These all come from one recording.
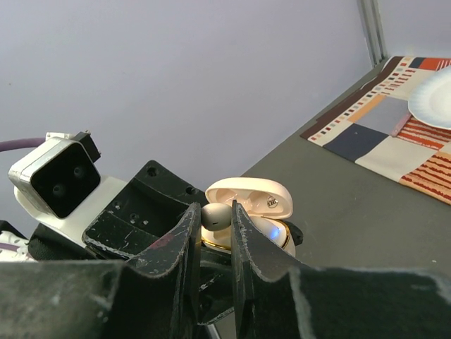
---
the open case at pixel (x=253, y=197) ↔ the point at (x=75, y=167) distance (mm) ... 122
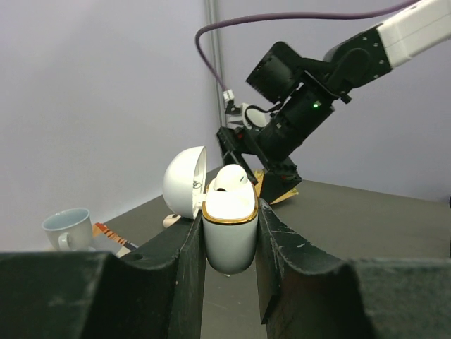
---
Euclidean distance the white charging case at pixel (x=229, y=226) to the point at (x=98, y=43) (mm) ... 734
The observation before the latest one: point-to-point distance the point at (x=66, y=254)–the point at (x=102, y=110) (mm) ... 387
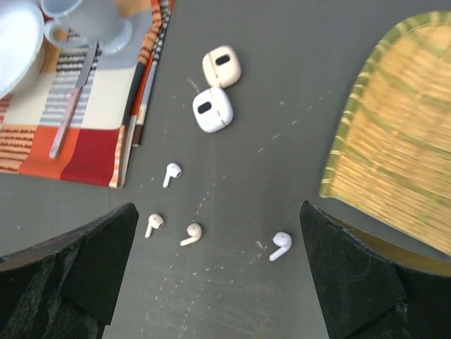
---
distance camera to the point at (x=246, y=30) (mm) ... 365
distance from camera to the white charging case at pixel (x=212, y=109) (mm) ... 325
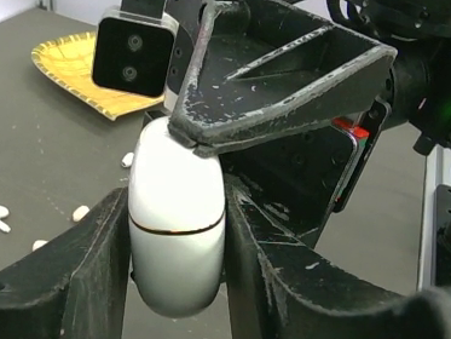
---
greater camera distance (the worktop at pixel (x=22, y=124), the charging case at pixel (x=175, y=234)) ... worktop
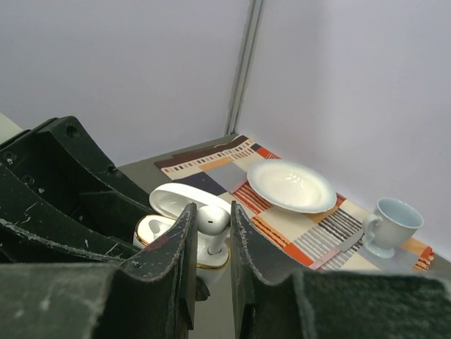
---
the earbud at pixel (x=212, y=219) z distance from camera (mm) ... 119
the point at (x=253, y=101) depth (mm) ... 886
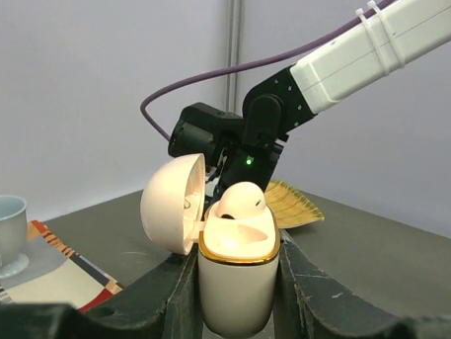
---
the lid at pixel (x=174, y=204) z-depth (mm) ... 103
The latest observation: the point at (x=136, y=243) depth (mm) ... 643
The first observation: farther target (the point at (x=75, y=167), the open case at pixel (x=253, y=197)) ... point at (x=75, y=167)
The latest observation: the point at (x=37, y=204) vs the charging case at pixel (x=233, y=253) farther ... point at (x=37, y=204)
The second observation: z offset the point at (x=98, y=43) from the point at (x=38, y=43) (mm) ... 96
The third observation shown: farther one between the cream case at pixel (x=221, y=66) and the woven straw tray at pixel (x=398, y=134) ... cream case
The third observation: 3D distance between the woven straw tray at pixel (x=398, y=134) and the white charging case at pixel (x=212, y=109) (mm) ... 196
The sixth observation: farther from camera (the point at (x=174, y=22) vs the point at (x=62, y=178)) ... point at (x=174, y=22)
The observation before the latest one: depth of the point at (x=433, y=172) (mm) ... 605
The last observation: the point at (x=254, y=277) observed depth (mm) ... 101
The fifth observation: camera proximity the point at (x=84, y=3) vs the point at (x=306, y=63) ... point at (x=84, y=3)
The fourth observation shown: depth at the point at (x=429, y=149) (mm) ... 297
